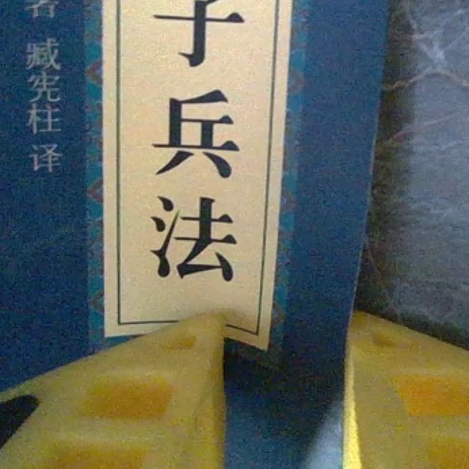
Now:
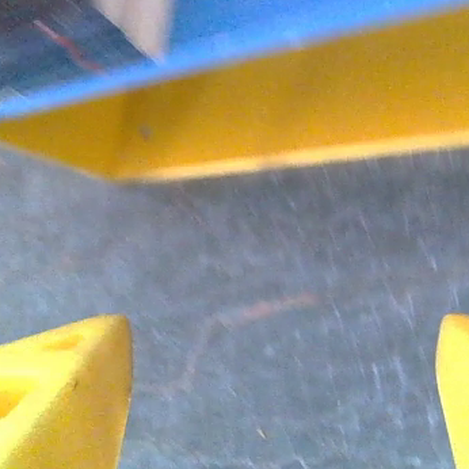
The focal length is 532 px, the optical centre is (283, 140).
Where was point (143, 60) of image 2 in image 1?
out of view
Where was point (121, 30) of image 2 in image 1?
out of view
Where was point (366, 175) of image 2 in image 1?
out of view
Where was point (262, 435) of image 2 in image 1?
hidden
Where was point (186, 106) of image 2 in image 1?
out of view
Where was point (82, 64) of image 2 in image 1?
out of view
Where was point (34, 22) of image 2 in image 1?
out of view
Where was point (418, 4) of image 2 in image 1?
out of view
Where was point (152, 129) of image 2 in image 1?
out of view
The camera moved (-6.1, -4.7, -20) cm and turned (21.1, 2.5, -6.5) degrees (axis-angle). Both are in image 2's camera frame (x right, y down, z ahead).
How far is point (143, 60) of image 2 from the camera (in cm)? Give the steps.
In image 1: out of view, so can't triangulate
Estimated depth ≈ 22.7 cm
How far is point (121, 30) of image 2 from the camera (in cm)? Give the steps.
In image 1: out of view, so can't triangulate
Estimated depth ≈ 21.3 cm
